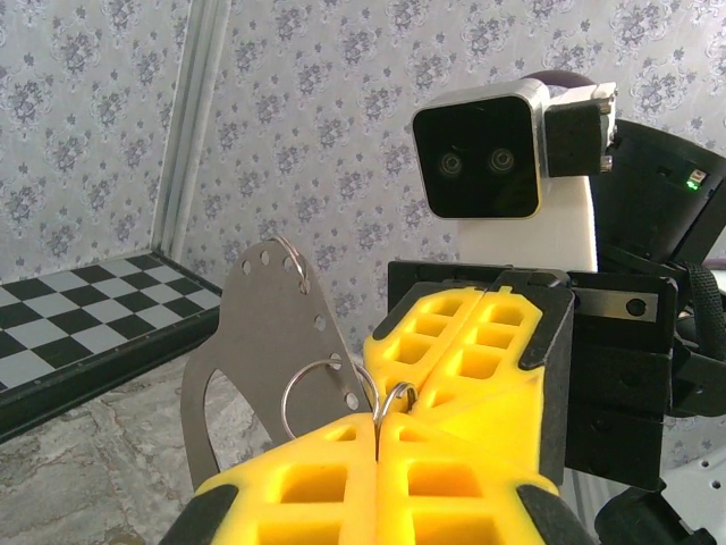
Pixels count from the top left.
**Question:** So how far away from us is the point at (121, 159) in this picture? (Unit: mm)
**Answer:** 685 mm

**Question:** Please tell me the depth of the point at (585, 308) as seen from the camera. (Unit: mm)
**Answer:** 153 mm

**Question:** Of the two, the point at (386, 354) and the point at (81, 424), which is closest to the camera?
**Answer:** the point at (386, 354)

